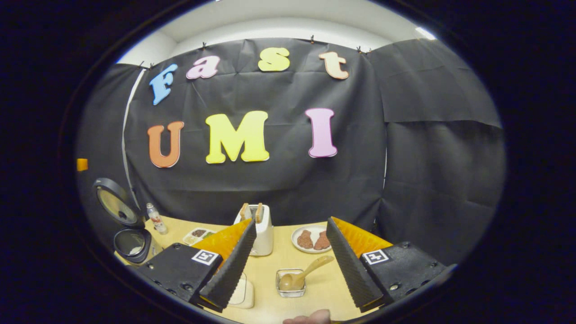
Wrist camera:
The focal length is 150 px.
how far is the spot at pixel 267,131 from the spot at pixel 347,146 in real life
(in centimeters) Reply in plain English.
It's about 48 cm.
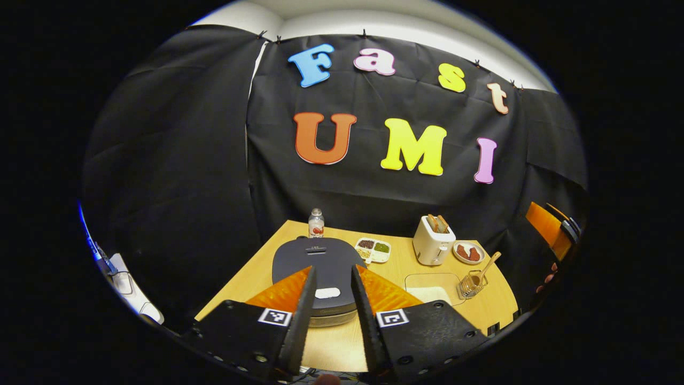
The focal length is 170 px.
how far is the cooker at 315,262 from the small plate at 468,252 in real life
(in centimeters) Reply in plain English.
It's about 70 cm.
